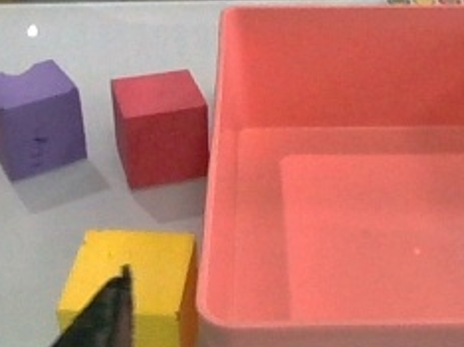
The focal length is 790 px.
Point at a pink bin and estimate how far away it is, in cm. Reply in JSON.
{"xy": [413, 153], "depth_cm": 59.9}
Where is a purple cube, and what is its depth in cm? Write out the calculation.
Location: (34, 121)
Edge pixels: (23, 74), (47, 169)
Apparent size = sqrt((47 - 23)^2 + (169 - 74)^2) = 98 px
Real size ≈ 7.2 cm
Depth = focal length * real size / apparent size = 790 * 7.2 / 98 = 58.0 cm
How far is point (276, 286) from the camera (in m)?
0.480
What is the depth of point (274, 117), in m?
0.630
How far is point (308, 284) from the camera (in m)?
0.480
